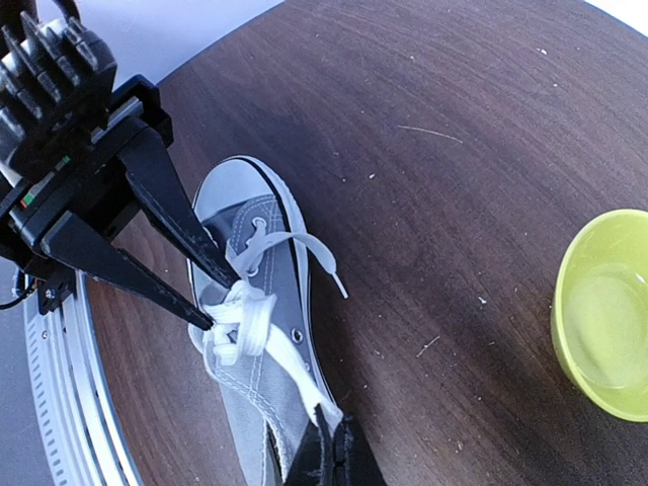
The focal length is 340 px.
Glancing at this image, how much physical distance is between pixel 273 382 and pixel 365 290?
0.091m

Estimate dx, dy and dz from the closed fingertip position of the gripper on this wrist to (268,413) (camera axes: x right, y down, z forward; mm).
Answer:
(-29, 24, 49)

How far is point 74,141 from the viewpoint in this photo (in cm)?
10.9

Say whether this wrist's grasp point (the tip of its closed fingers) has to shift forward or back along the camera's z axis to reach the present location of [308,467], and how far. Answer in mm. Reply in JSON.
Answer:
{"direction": "back", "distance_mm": 29}

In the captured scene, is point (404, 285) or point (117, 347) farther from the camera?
point (117, 347)

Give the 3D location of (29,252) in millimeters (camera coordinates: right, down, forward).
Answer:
(-143, 6, 120)

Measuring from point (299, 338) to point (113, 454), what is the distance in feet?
0.689

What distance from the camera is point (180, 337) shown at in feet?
0.791

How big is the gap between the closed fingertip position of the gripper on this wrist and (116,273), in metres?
0.097

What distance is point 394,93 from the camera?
0.941ft

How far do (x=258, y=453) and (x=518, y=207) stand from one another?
0.224 meters

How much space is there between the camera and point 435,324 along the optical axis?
0.650 ft

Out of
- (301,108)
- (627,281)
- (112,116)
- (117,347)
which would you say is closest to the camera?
(112,116)

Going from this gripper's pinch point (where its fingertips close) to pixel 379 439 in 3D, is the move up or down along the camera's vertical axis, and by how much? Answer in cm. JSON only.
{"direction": "down", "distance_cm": 6.2}

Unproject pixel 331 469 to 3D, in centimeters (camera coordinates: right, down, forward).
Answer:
(0.1, 5.1, 6.5)

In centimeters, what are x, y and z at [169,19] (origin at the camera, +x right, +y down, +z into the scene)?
(-23.9, -33.1, 40.2)

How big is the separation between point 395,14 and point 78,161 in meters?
0.382

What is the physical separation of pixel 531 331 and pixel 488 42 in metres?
0.287

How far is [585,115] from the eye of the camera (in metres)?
0.226

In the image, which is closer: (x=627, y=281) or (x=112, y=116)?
(x=112, y=116)

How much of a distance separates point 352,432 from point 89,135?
5.65 inches

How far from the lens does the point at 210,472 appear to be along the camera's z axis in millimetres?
191

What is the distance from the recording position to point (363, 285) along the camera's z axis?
22.2 cm

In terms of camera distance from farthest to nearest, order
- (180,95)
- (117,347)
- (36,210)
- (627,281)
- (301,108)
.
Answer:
(180,95) > (301,108) > (117,347) > (627,281) > (36,210)

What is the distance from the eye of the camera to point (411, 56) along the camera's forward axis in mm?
305

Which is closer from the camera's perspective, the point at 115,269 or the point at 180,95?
the point at 115,269

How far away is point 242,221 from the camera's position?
20.3 cm
